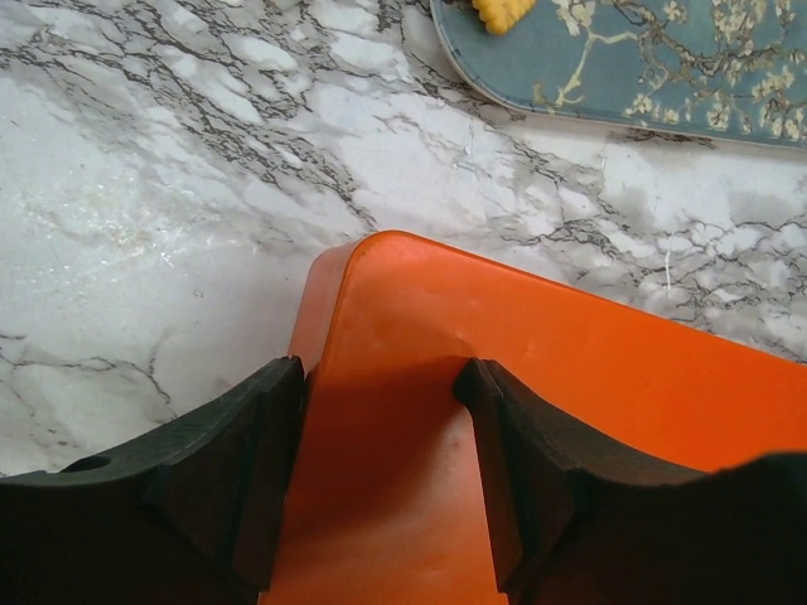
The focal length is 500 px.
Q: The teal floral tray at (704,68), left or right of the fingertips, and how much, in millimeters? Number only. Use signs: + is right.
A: 164
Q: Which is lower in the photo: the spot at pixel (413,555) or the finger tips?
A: the spot at pixel (413,555)
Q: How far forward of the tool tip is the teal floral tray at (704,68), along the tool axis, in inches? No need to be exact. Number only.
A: 7
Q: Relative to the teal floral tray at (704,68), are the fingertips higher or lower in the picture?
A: lower
